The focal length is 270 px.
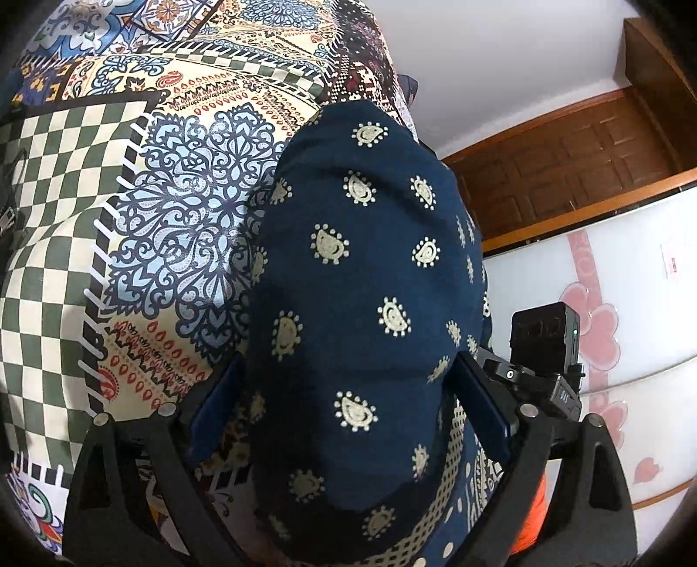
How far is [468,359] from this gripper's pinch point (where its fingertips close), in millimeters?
59

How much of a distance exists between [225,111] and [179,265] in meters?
0.087

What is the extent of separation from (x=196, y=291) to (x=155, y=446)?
6.6 cm

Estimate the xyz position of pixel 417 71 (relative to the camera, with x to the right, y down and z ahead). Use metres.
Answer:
(0.365, -1.125, 1.078)

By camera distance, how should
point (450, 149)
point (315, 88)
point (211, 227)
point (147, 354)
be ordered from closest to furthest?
point (147, 354), point (211, 227), point (315, 88), point (450, 149)

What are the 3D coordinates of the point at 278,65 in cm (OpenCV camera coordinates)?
(-6.7, -20.6, 18.8)

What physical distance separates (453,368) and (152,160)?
0.533ft

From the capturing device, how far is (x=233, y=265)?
0.361 feet

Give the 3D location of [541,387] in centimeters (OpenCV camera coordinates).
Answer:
(12.3, 6.8, 12.9)

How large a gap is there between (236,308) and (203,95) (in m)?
0.117

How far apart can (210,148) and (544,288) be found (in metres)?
1.200

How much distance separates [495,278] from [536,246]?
0.241 metres

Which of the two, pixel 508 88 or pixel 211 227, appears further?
pixel 508 88

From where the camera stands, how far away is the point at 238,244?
0.370 ft

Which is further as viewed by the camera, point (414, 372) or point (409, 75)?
point (409, 75)

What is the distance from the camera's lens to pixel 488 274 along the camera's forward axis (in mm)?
1098

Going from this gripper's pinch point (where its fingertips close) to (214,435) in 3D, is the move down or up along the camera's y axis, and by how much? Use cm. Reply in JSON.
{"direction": "down", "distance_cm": 1.8}

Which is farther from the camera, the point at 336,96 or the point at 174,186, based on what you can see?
the point at 336,96

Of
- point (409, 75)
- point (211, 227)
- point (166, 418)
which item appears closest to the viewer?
point (166, 418)

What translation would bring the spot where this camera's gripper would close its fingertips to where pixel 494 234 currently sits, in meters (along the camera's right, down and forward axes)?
(0.960, -0.342, 1.441)

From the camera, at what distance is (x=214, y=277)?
10.4 centimetres

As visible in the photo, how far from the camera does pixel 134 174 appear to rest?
8.5 centimetres

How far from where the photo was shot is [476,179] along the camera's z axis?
1.663 m

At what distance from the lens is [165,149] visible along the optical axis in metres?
0.093

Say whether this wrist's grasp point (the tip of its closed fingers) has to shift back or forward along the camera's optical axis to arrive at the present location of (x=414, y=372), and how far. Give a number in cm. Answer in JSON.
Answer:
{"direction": "back", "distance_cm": 5.2}

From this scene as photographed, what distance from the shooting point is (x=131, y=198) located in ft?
0.277

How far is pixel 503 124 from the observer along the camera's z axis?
146.1cm
